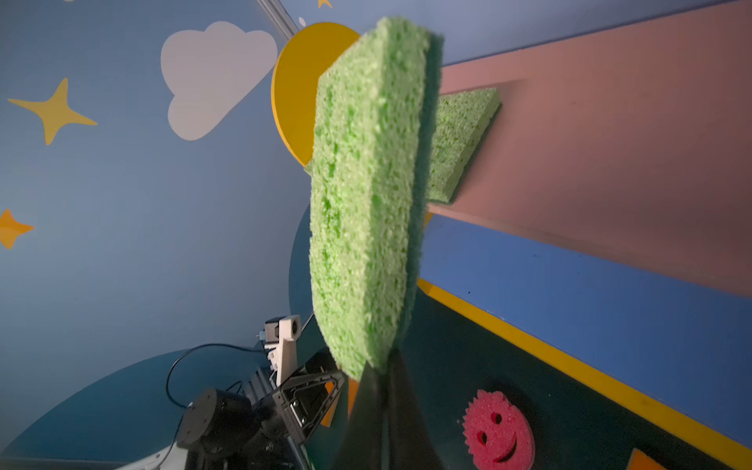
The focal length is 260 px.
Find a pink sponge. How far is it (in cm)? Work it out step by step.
Position in the image: (499, 443)
Endpoints: (464, 430), (530, 430)
Size in the image = 530 - 464 = 66 px
Real size ~ 9.6 cm
Depth = focal length * real size / size in the image = 260 * 9.6 / 66 = 37.8 cm
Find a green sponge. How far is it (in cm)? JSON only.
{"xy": [377, 95], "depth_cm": 7.4}
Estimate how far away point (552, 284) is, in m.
0.384
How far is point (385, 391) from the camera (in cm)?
7.6
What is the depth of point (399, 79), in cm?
7.4
